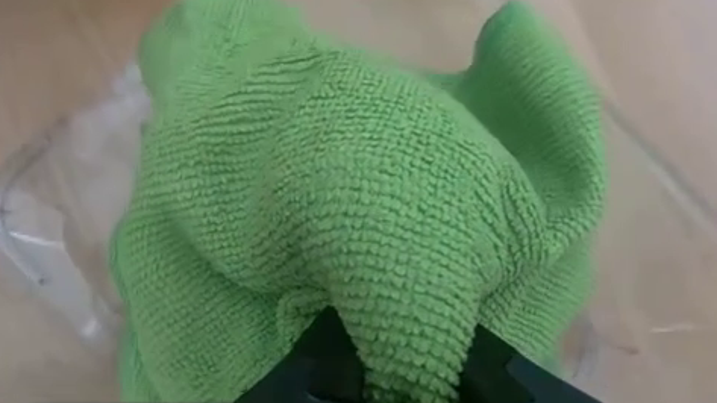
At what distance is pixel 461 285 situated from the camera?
0.259 ft

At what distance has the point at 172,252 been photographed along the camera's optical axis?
111mm

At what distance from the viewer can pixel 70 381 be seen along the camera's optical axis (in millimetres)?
169

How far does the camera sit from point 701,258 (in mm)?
223

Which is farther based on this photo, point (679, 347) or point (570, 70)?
point (679, 347)

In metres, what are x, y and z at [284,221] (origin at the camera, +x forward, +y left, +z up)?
(0.090, 0.014, -0.004)

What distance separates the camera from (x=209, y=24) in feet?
0.424

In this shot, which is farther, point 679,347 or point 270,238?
point 679,347

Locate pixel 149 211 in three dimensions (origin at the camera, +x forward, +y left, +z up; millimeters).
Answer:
(111, 48, -2)

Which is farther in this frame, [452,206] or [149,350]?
[149,350]

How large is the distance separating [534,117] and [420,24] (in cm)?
12.3

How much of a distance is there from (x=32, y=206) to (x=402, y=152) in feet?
0.514

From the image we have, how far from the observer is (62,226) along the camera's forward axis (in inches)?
7.01

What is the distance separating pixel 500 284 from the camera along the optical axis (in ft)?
0.317

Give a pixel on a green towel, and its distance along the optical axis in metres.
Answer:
(344, 202), 0.083 metres

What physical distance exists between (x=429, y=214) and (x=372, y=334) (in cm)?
2.2

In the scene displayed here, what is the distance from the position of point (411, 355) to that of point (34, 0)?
0.677 feet

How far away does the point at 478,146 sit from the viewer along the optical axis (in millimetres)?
93
